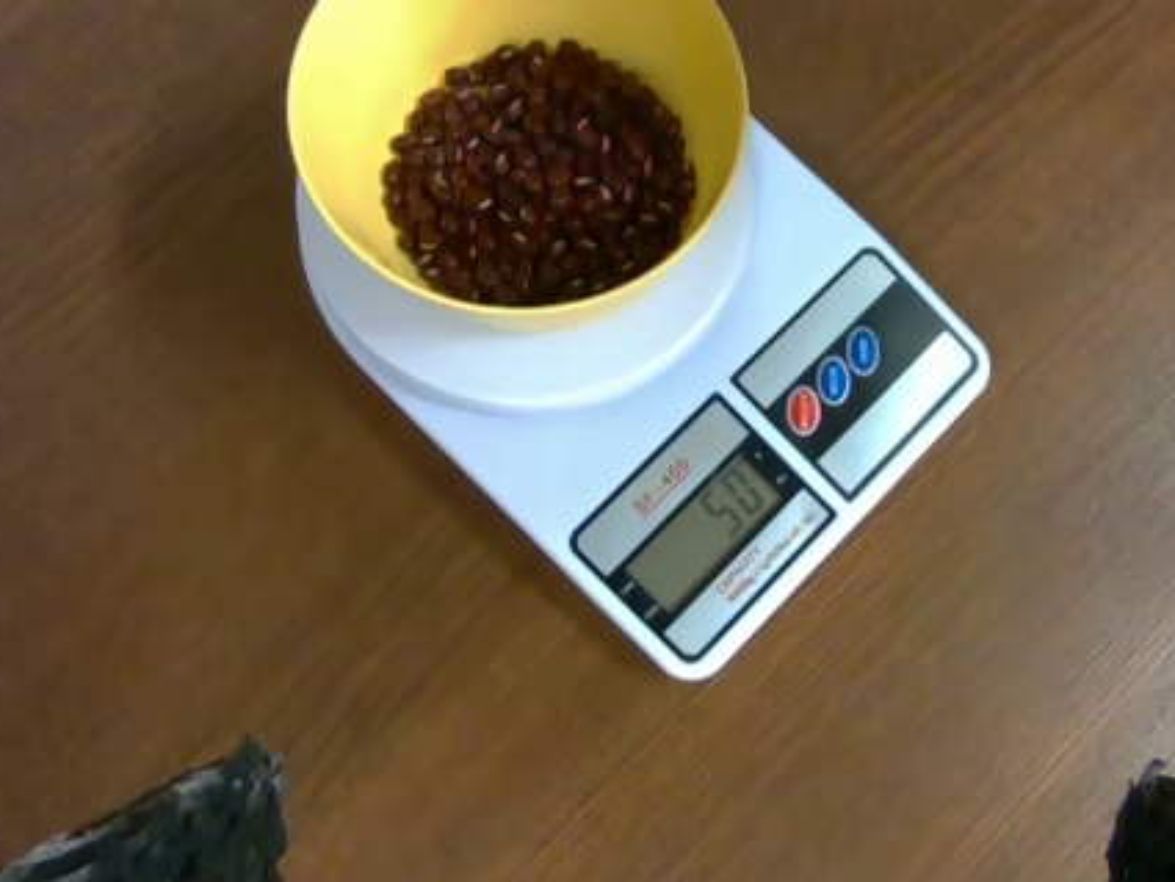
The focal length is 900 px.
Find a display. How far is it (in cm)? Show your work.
Location: (731, 507)
Edges: (646, 591), (762, 476)
Size in pixels = sqrt((762 - 646)^2 + (591 - 476)^2) = 163 px
True size ≈ 5.2 cm
Distance from the camera = focal length * true size / size in pixels = 900 * 5.2 / 163 = 28.7 cm
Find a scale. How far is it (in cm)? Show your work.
Location: (689, 438)
Edges: (467, 471), (787, 150)
Size in pixels = sqrt((787 - 467)^2 + (471 - 150)^2) = 453 px
True size ≈ 15.1 cm
Distance from the camera = focal length * true size / size in pixels = 900 * 15.1 / 453 = 30.0 cm
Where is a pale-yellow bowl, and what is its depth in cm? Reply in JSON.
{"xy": [382, 45], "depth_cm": 25.4}
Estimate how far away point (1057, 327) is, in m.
0.33
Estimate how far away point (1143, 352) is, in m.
0.33
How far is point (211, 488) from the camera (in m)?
0.30
